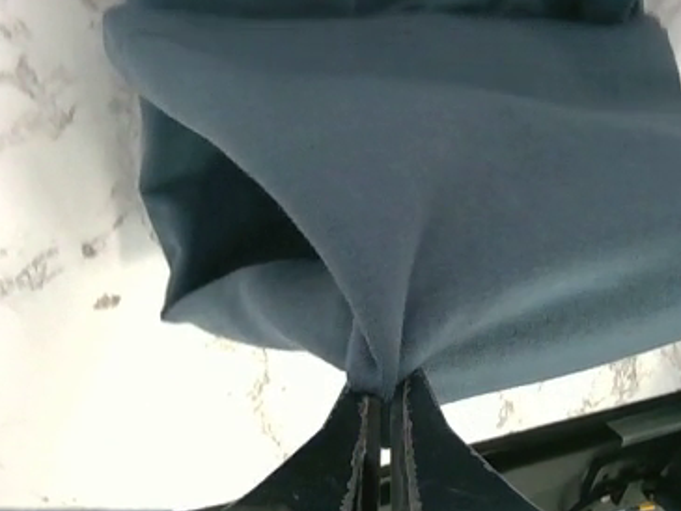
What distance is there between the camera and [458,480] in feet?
0.272

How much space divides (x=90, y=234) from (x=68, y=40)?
0.073m

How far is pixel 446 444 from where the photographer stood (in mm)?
96

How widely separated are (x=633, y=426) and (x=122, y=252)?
40.7cm

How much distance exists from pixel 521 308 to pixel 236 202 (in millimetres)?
146

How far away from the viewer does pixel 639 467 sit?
55.8 cm

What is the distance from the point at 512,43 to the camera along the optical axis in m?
0.274

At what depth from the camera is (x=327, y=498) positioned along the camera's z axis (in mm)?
78

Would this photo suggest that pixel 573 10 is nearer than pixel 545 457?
Yes

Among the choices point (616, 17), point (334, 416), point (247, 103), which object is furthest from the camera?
point (616, 17)

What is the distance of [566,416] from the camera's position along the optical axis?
1.631 feet

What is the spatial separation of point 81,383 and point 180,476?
8.3cm

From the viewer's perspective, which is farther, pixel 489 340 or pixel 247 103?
pixel 247 103

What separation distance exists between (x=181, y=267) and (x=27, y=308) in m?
0.067

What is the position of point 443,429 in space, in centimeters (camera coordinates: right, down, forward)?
(1.4, 2.4, 10.1)

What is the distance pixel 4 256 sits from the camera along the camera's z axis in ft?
0.911

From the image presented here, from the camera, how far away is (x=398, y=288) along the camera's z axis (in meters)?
0.140

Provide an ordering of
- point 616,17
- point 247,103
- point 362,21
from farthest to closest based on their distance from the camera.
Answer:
point 616,17 > point 362,21 > point 247,103

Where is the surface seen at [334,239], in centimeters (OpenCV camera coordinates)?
(-0.1, -0.3, 14.5)

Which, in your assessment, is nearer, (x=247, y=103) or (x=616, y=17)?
(x=247, y=103)

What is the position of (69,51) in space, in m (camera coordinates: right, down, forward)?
(-0.089, -0.067, 0.251)

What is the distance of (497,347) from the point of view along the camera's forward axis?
156 millimetres

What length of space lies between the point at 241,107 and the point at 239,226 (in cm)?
9.6
